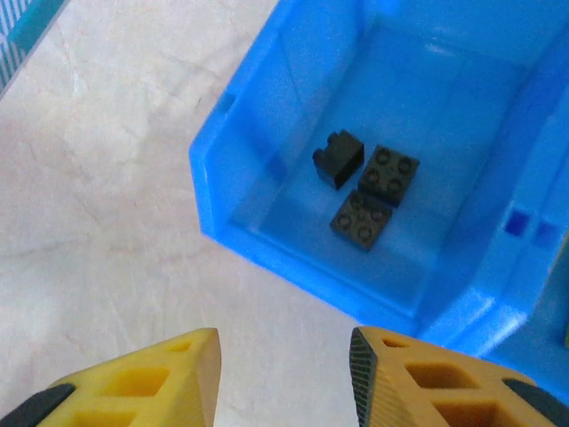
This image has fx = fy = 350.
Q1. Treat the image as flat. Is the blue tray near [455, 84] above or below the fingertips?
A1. In the image, the blue tray near [455, 84] is above the fingertips.

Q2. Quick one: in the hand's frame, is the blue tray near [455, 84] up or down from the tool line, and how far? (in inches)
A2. Move the gripper 1.8 in up.

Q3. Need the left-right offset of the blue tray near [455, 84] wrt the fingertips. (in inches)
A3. 5.2 in to the right, roughly.

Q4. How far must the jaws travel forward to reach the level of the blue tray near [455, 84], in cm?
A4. About 21.7 cm along the axis.

